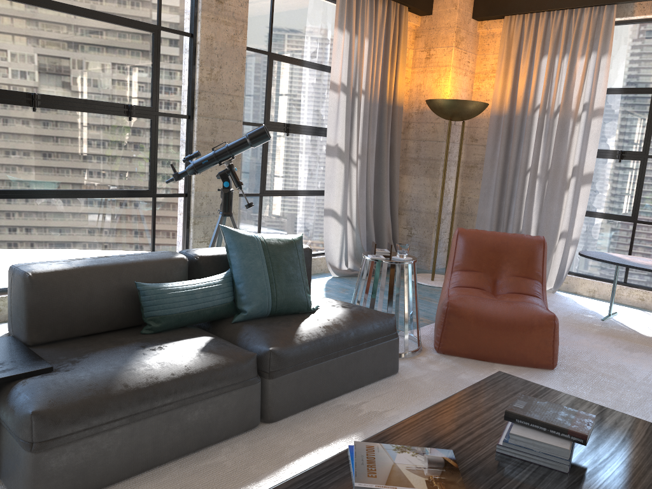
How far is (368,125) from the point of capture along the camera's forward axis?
18.9ft

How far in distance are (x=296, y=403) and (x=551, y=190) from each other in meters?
4.03

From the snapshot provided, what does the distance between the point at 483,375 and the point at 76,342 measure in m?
2.25

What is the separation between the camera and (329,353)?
2.83 m

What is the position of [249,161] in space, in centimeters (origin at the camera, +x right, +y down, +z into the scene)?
(-68, -74, 503)

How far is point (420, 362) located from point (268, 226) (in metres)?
2.32

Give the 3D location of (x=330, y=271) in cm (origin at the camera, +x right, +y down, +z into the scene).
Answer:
(4, 27, 570)

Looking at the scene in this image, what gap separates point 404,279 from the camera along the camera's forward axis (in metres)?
3.56

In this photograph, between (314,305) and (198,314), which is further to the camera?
(314,305)

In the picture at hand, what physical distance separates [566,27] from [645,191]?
178cm

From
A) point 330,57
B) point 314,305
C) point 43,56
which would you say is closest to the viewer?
point 314,305

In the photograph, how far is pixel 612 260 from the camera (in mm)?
4734

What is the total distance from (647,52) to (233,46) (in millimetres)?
3844

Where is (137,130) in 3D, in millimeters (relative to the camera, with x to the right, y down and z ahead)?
(-1404, -853, 4214)

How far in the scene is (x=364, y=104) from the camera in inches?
224

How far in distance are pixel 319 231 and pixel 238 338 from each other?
324cm

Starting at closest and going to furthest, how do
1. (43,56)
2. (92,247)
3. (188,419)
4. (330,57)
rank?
(188,419) < (43,56) < (92,247) < (330,57)

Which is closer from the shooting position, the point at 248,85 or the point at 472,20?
the point at 248,85

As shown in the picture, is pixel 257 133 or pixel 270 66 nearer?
pixel 257 133

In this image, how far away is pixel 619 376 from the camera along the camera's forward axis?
354cm

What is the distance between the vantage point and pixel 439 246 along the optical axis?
21.3 ft

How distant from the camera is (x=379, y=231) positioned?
19.8ft

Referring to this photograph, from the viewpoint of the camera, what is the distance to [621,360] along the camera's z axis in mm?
3842
